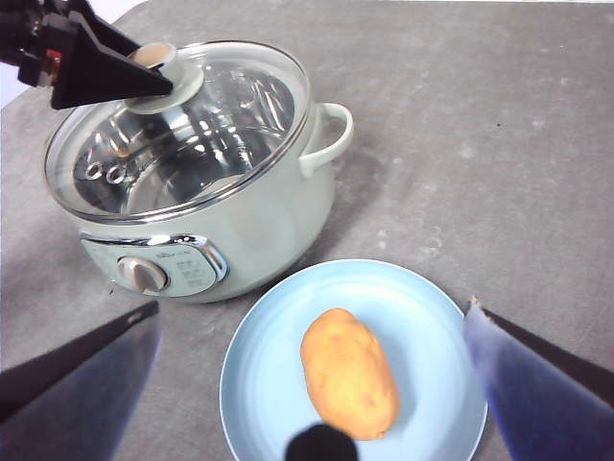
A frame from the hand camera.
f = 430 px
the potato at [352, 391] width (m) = 0.059
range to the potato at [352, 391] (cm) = 28.6
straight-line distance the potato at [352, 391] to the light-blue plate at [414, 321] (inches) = 4.0
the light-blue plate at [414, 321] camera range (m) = 0.363
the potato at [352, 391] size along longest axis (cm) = 8.9
